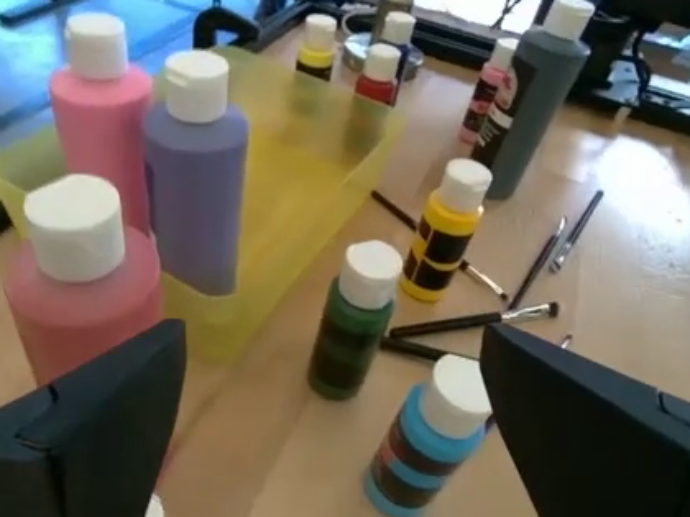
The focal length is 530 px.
* **camera depth of the translucent yellow plastic tray at (303, 158):** 19 inches
* **lens-to-spot at pixel (460, 348) distance:** 14 inches
* **foreground pick, the spot at pixel (616, 64) vs the spot at pixel (429, 353):** the spot at pixel (429, 353)
* **the spot at pixel (424, 269) distance from viewpoint:** 14 inches
* **camera-to-spot at pixel (247, 61) distance:** 18 inches
* **farther one between the spot at pixel (674, 242) and the spot at pixel (462, 381):** the spot at pixel (674, 242)
